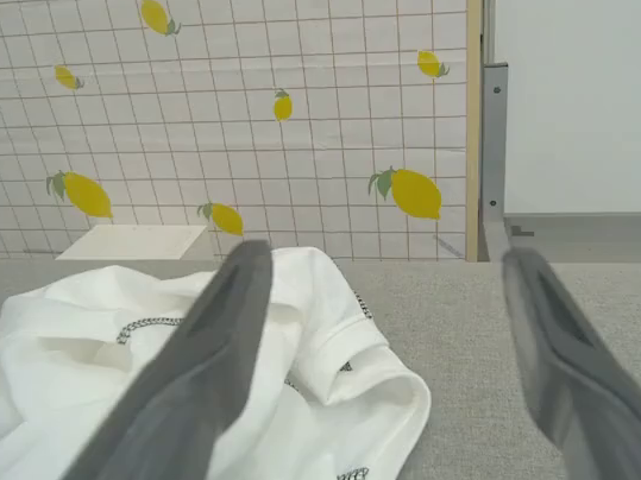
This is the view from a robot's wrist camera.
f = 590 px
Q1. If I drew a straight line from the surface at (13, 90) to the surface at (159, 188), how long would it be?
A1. around 29.1 centimeters

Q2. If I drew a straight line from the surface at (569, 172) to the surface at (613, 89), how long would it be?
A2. around 16.7 centimeters

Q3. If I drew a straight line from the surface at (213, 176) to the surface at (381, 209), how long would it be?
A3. around 29.1 centimeters

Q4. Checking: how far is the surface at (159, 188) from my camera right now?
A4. around 105.0 centimeters

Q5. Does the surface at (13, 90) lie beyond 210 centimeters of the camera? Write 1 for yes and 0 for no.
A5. 0

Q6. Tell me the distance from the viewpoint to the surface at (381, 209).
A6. around 97.5 centimeters

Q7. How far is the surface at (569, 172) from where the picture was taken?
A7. around 105.3 centimeters

